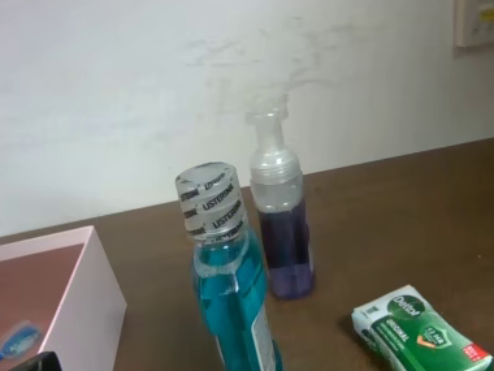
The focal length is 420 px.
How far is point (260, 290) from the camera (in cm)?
22.8
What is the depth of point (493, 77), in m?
0.579
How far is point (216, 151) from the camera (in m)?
0.603
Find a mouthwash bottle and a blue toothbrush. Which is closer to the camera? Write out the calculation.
Mouthwash bottle: at (226, 267), depth ~ 21.3 cm
Blue toothbrush: at (18, 340), depth ~ 39.0 cm
Compare the depths: 21.3 < 39.0
Answer: mouthwash bottle
